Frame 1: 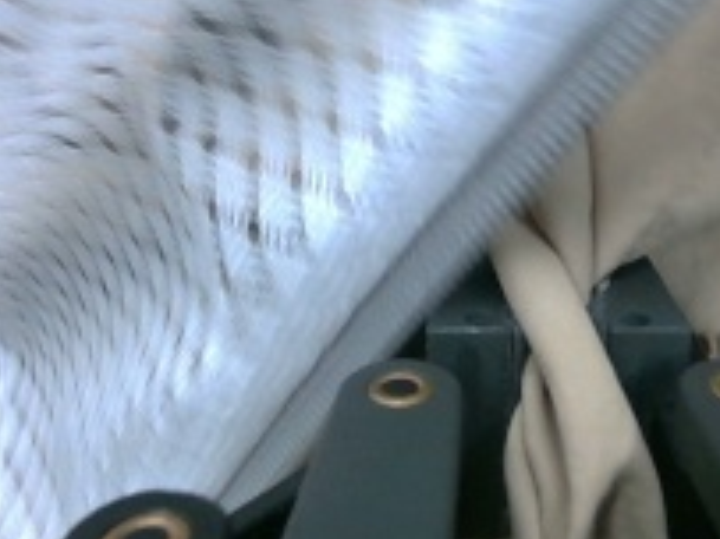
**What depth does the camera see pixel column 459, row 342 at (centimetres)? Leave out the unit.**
7.5

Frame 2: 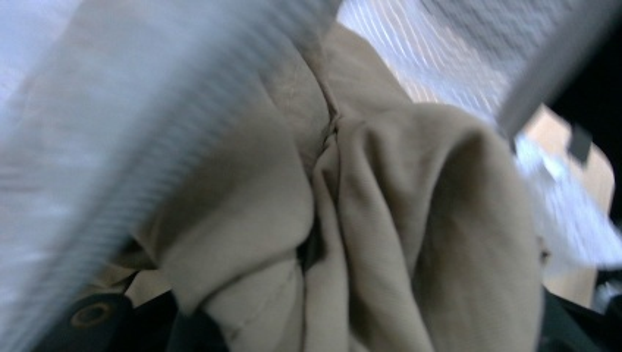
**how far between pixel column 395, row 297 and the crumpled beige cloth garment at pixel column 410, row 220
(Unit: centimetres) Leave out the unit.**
1.7

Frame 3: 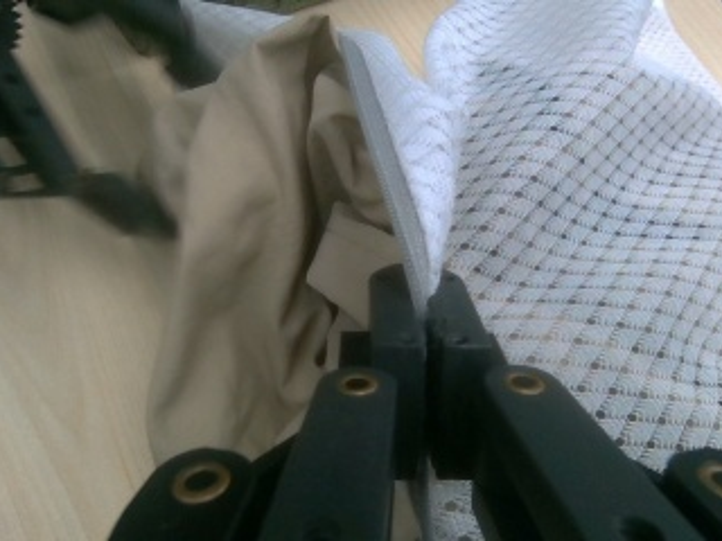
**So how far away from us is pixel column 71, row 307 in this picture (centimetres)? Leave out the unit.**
21.3

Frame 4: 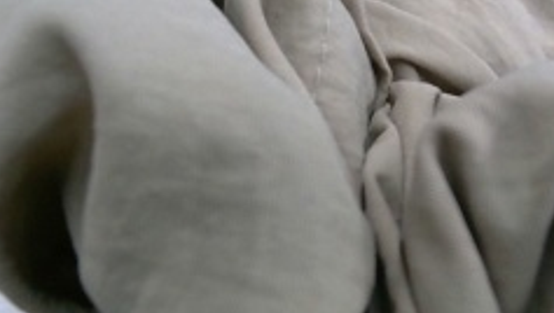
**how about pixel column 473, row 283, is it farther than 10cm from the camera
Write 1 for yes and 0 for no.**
0

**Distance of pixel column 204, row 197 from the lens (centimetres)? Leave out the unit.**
6.6

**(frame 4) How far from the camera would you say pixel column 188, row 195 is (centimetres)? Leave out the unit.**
6.6

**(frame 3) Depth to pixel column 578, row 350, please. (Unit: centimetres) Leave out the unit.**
16.9

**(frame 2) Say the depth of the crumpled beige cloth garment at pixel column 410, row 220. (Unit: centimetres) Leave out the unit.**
7.1

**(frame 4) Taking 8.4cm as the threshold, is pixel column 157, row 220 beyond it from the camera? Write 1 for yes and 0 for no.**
0

